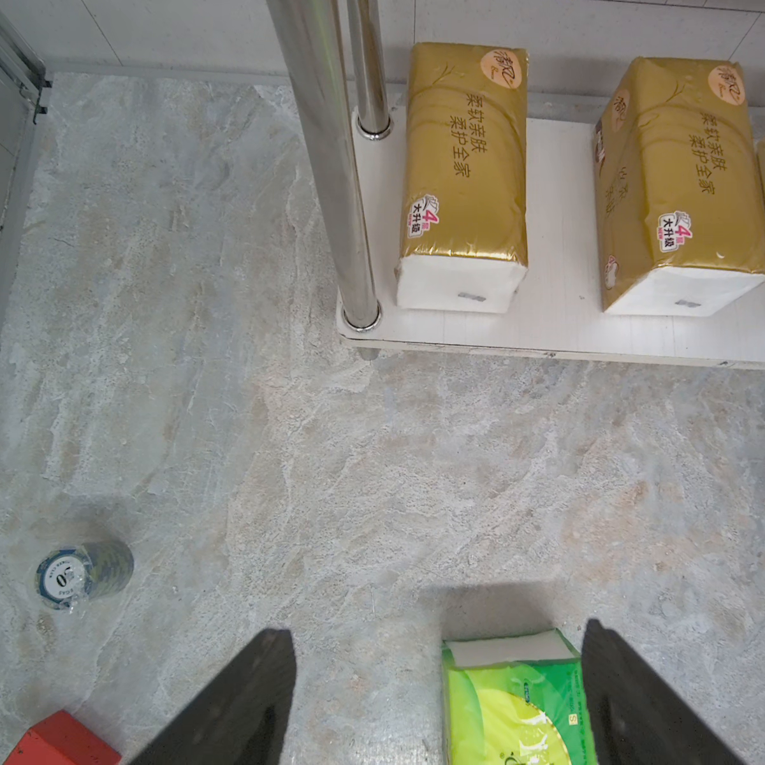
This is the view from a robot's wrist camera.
If you counted objects on each side of the photo's vertical midline, which side's count, left or right, would leave out the green tissue pack located at column 515, row 689?
A: right
B: left
=> B
Which half of the photo, left or right, would you crop off to keep the green tissue pack located at column 515, row 689?
A: left
B: right
=> A
